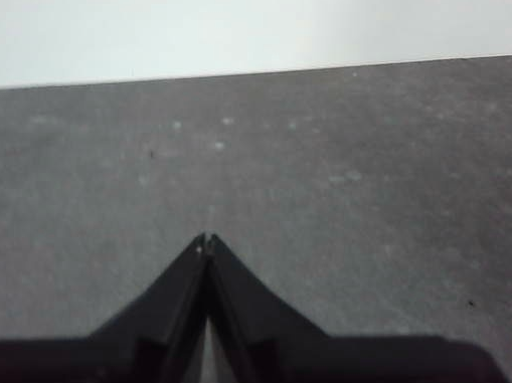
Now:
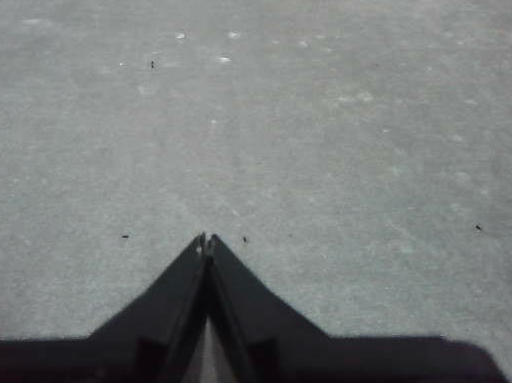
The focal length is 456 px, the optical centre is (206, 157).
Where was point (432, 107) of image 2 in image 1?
[418, 182]
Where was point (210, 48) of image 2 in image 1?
[205, 135]
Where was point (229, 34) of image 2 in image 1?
[223, 121]
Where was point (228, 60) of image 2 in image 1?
[223, 146]
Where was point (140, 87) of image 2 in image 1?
[140, 178]
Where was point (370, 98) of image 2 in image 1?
[359, 176]
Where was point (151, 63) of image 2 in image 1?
[150, 154]
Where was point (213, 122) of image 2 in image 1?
[211, 208]
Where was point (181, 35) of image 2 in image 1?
[178, 124]
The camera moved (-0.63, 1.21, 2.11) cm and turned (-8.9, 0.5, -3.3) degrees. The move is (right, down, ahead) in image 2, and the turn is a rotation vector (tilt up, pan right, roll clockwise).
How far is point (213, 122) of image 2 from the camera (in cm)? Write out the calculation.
In image 1: (211, 208)
Lens distortion: small
Corrected for the turn = (211, 208) rotated by (8.9, -0.5, 3.3) degrees = (206, 137)
Parallax in y = 137 − 122 = 15 px
Pixels from centre = 137 − 157 = -20 px
Depth = (focal length × move down − pixels from centre × move ahead) ÷ parallax = (456 × 1.21 − (-20) × 2.11) ÷ 15 = (551.76 − (-42.2)) ÷ 15 = 593.96 ÷ 15 = 39.6 cm
